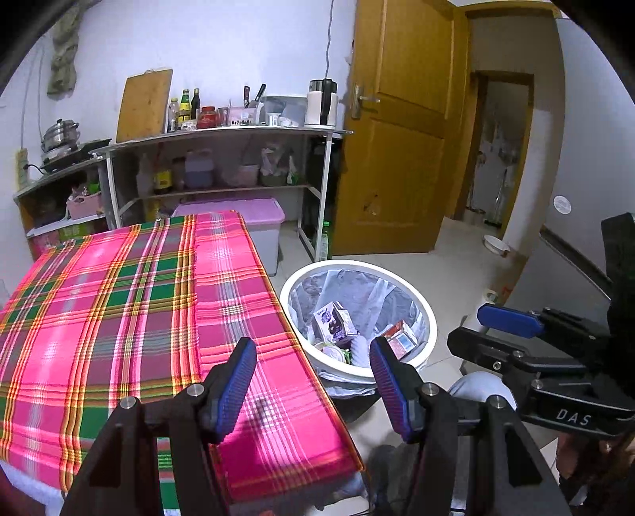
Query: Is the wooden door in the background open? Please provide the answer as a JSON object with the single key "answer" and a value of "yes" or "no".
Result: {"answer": "yes"}
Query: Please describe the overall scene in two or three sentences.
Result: The photograph shows a domestic room viewed through a wide-angle lens, with a table covered by a brightly coloured plaid cloth beside a lined waste bin containing discarded items. Behind them, a metal shelving unit holds bottles, containers and a cutting board, next to a wooden door and a doorway. Black gripper jaws with blue tips extend into the view from the lower edge, and another similar device is visible on the right.
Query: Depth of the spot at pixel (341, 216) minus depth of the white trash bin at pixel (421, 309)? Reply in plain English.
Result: The front-to-back separation from the white trash bin at pixel (421, 309) back to the spot at pixel (341, 216) is 92.5cm.
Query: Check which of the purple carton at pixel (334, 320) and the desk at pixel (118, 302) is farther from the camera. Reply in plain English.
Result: Of the purple carton at pixel (334, 320) and the desk at pixel (118, 302), the one with the larger depth is the purple carton.
